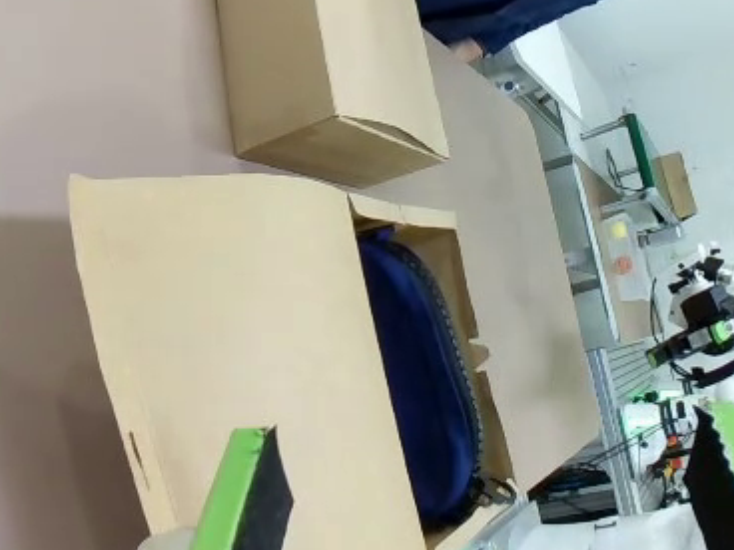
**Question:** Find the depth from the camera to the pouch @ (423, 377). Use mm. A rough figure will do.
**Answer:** 510 mm

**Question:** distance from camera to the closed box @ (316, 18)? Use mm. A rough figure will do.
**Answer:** 459 mm

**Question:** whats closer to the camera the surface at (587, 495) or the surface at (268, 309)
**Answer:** the surface at (268, 309)

